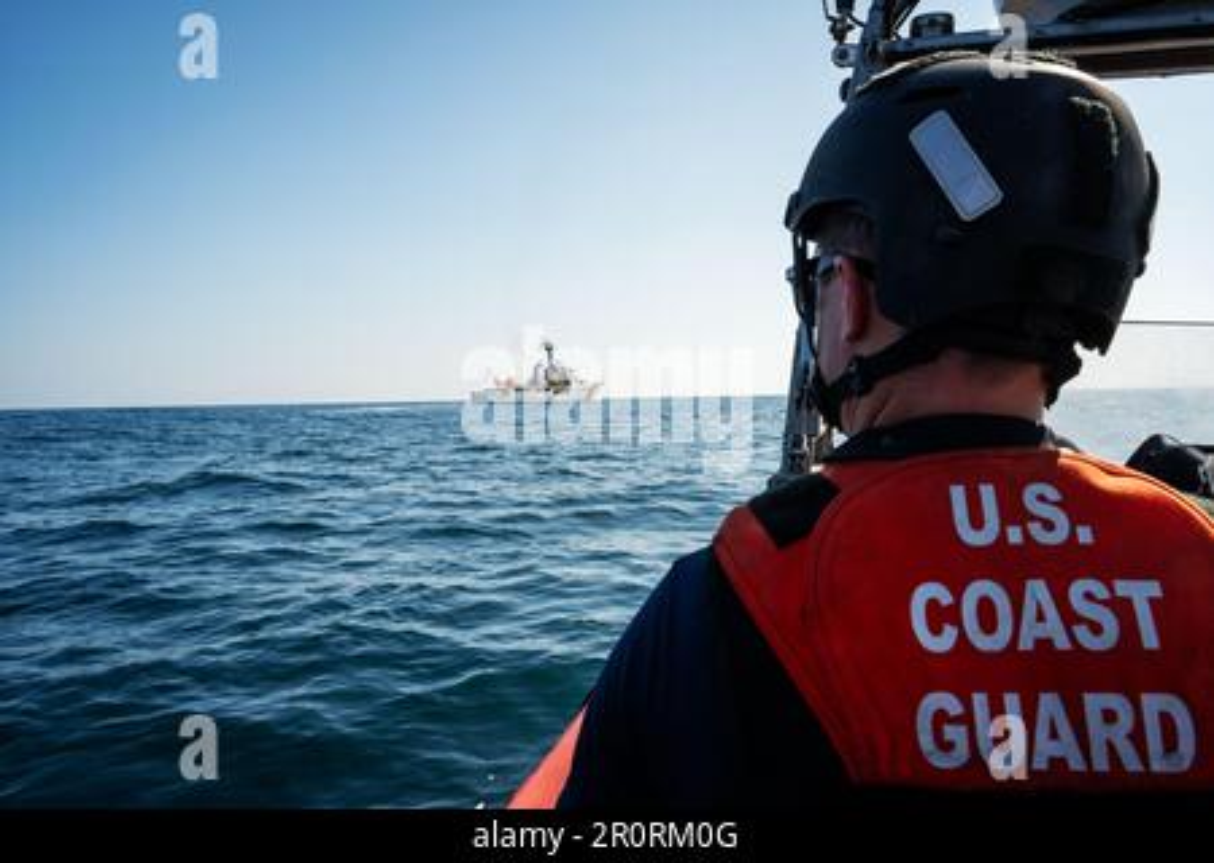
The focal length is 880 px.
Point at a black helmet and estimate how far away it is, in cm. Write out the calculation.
Location: (991, 200)
Opposite edges: (826, 130), (1142, 265)
Size in the image = √((1142 - 826)² + (265 - 130)²) = 344 px
True size ≈ 25.0 cm
Distance = focal length × true size / size in the image = 880 × 25.0 / 344 = 64.0 cm
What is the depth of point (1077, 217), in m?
0.633
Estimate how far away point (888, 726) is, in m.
0.506
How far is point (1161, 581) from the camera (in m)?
0.519
